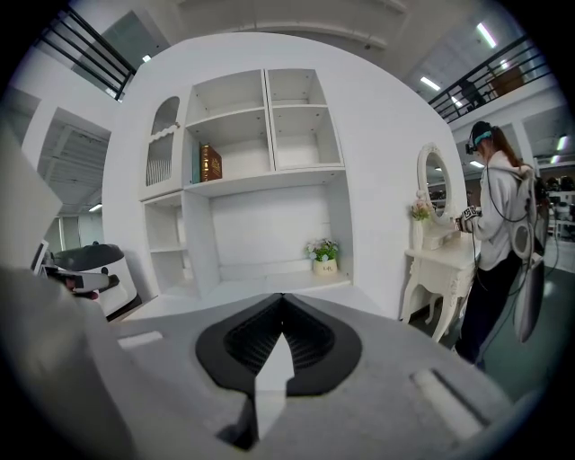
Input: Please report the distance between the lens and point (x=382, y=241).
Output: approx. 788 mm
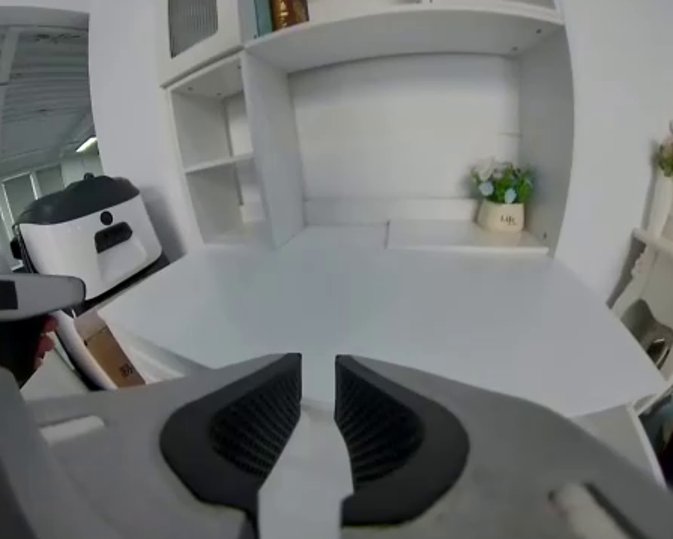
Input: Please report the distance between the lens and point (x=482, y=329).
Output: approx. 290 mm
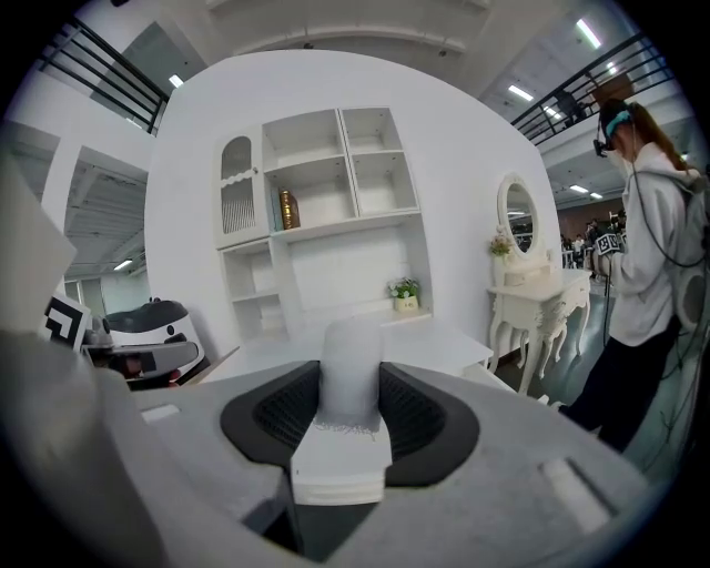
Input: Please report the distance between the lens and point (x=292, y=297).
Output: approx. 838 mm
